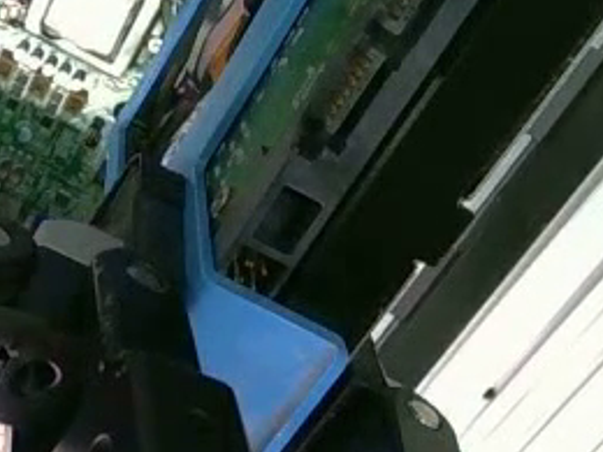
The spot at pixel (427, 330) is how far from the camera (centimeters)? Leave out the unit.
33.1
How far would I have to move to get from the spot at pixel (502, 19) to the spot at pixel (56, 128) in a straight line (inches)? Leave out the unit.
13.9
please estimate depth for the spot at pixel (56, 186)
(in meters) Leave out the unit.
0.460
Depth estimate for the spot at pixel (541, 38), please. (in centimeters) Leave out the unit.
12.7
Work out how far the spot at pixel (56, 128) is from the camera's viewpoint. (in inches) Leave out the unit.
17.6
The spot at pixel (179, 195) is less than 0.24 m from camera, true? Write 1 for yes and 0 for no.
1
